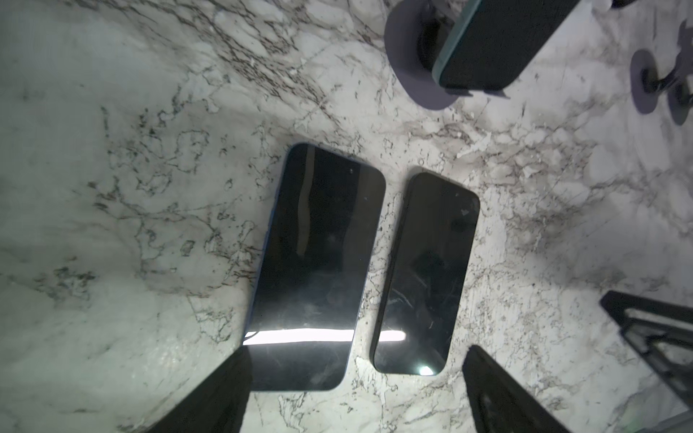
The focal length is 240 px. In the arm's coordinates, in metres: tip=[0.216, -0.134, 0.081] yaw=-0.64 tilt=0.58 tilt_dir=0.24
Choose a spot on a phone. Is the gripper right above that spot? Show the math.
Phone: pixel (419, 304)
Going straight down, the gripper lands at: (313, 303)
Gap right in the image ≈ 0.083 m
Gap up in the image ≈ -0.011 m
Image right, in the arm's axes = (cos(yaw), sin(yaw)) = (cos(-0.64), sin(-0.64)) = (0.802, -0.597)
Image up, in the arm's axes = (-sin(yaw), cos(yaw)) = (0.597, 0.802)
Move = gap right × image right + gap up × image up = 0.083 × (0.802, -0.597) + (-0.011) × (0.597, 0.802) = (0.060, -0.058) m
Goal = tip + move = (0.216, -0.134) + (0.060, -0.058) = (0.276, -0.192) m
Length of the move = √(0.060² + (-0.058)²) = 0.083 m
Lined up (within 0.02 m)? 0.083 ≥ 0.02, so no
